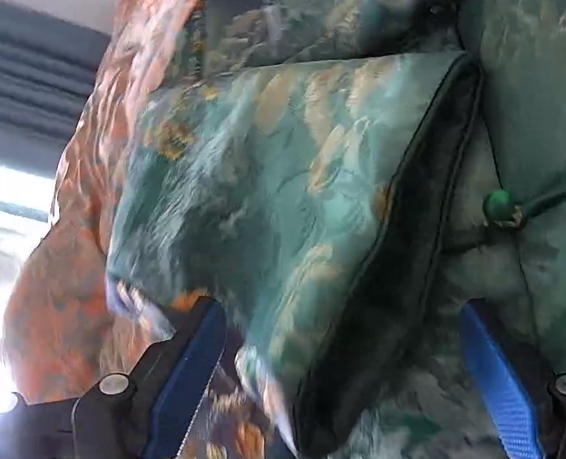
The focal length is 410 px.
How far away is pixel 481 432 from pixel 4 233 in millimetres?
2577

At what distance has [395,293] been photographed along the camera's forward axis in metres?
0.110

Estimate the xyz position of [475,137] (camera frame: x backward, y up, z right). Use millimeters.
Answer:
(-112, 27, 57)

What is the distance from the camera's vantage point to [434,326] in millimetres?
112

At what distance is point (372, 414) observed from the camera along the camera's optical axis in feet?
0.399

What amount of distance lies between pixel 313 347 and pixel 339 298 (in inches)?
0.58

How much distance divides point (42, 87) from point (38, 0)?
0.569 meters

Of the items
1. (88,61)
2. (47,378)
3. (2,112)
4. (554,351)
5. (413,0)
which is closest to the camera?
(554,351)

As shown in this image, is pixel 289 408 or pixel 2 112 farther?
pixel 2 112

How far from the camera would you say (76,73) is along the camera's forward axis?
6.497 feet

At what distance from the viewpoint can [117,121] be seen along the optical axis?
644mm

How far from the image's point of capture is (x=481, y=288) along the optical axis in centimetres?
10.4

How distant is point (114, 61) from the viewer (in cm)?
95.4

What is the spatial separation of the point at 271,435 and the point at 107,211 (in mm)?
500

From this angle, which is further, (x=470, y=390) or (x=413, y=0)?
(x=413, y=0)

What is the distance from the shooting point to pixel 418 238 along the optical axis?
0.361 ft

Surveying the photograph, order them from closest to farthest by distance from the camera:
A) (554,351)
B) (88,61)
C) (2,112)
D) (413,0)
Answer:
(554,351)
(413,0)
(2,112)
(88,61)

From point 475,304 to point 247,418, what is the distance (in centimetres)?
12.3

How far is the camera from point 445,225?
10.9cm

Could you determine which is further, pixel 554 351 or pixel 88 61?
pixel 88 61

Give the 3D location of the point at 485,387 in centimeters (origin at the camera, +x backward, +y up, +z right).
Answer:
(-8.4, -3.9, 4.6)

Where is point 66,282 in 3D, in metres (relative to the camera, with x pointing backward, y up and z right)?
(-0.549, -0.083, -0.324)

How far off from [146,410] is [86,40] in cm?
255.9
